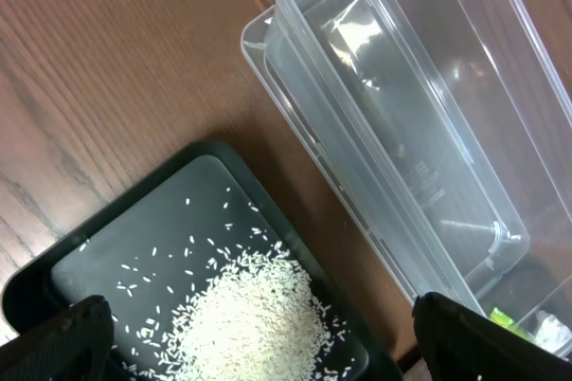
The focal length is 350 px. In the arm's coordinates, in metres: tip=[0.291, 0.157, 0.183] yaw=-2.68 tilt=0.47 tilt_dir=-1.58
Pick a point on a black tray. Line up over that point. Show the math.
Black tray: pixel (158, 220)
Where the gripper would land: (206, 223)
Offset right in the image ≈ -0.038 m
Offset up in the image ≈ 0.003 m
Image right, in the arm's axes = (cos(yaw), sin(yaw)) = (cos(-2.68), sin(-2.68)) = (-0.895, -0.445)
Image up, in the arm's axes = (-sin(yaw), cos(yaw)) = (0.445, -0.895)
Move = offset right × image right + offset up × image up = -0.038 × (-0.895, -0.445) + 0.003 × (0.445, -0.895) = (0.035, 0.014) m
Target = tip + move = (0.291, 0.157) + (0.035, 0.014) = (0.326, 0.171) m
Distance to move = √(0.035² + 0.014²) = 0.038 m
Lined up before the move (within 0.02 m)? 0.038 ≥ 0.02, so no
